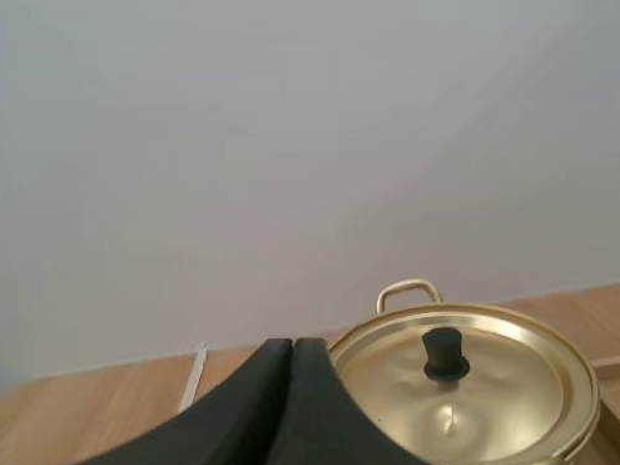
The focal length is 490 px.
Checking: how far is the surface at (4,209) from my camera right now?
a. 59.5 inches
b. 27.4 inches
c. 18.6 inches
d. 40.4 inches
c. 18.6 inches
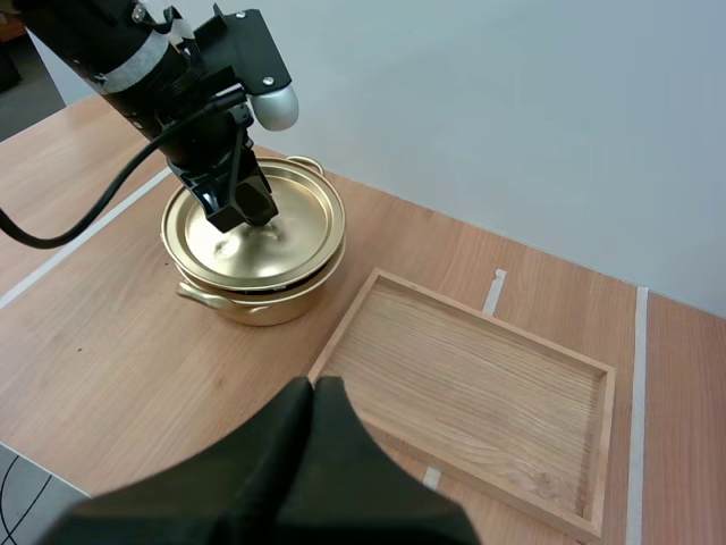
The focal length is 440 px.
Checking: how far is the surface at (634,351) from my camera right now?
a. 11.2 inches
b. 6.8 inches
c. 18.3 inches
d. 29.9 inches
c. 18.3 inches
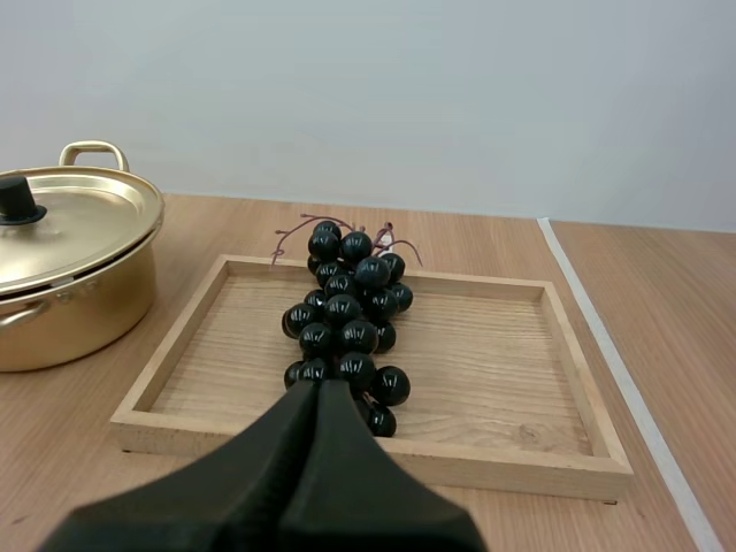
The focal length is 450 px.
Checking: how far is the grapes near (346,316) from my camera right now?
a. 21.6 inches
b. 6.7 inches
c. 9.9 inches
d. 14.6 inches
c. 9.9 inches
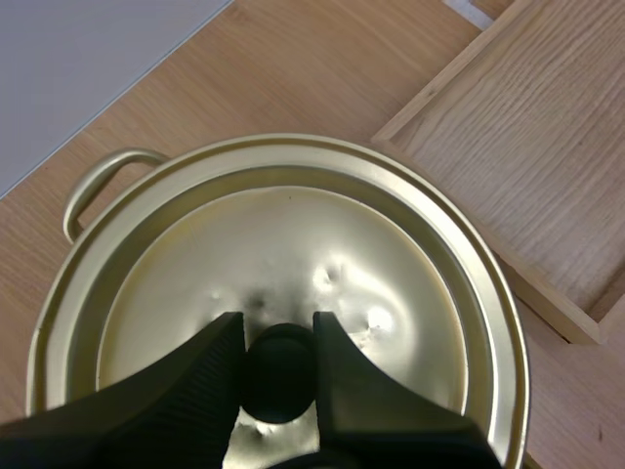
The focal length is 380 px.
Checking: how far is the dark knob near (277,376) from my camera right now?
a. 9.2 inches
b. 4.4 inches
b. 4.4 inches
